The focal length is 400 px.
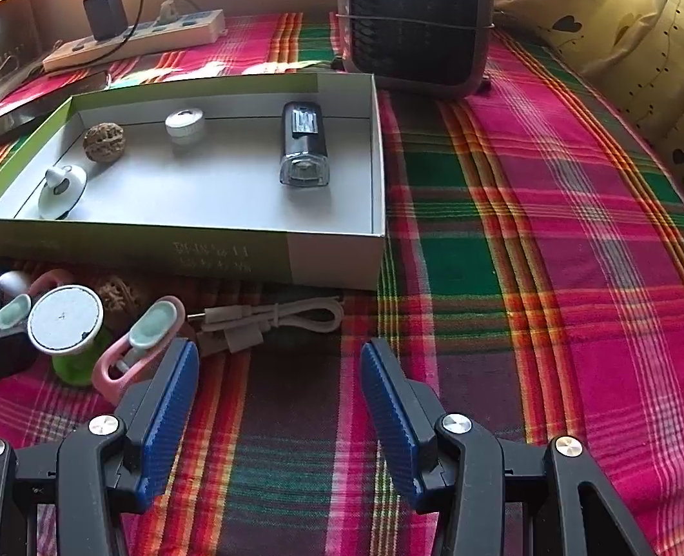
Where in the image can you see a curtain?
[666,9]

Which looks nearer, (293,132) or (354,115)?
(293,132)

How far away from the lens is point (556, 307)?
0.173 metres

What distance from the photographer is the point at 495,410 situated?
0.144 m

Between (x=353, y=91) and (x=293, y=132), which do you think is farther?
(x=353, y=91)

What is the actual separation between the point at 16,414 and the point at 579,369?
255 mm

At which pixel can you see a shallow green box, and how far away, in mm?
(331, 257), 159 mm

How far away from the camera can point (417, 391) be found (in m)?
0.095

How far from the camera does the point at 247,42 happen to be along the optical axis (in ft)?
1.257

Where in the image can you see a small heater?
[418,15]

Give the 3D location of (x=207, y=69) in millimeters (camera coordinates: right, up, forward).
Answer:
(-125, 202, 329)

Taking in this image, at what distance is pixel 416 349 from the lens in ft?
0.529

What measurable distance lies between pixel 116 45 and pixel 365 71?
1.071 feet

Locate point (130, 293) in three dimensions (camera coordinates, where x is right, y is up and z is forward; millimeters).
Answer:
(-86, -7, 146)

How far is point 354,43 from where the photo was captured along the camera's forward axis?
0.264 meters

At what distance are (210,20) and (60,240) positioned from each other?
348 mm

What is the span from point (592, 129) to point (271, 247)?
0.305 metres

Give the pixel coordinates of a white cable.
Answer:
(279,318)

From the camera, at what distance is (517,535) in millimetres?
113

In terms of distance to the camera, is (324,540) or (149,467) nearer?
(149,467)

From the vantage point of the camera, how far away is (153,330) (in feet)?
0.448
